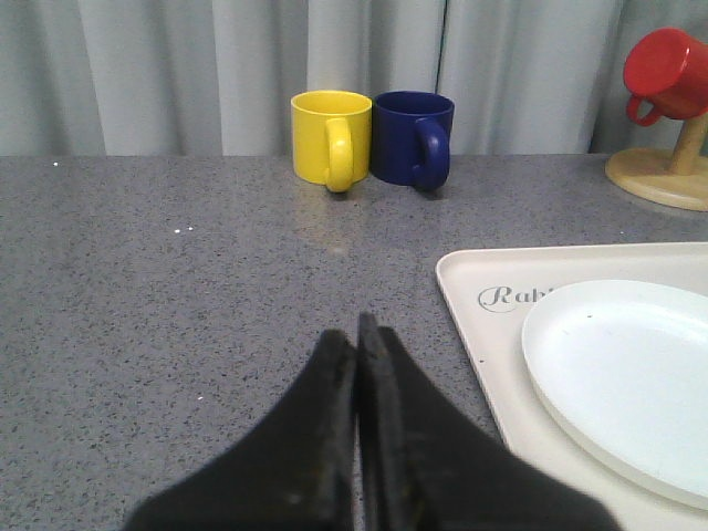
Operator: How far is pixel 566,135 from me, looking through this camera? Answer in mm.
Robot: 681 mm
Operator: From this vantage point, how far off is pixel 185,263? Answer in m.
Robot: 0.451 m
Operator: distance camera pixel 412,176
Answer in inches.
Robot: 23.2 in
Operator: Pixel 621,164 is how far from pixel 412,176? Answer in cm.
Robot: 25.4 cm
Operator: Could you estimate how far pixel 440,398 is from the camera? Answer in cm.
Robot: 8.8 cm
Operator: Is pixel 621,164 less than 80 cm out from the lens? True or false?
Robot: true
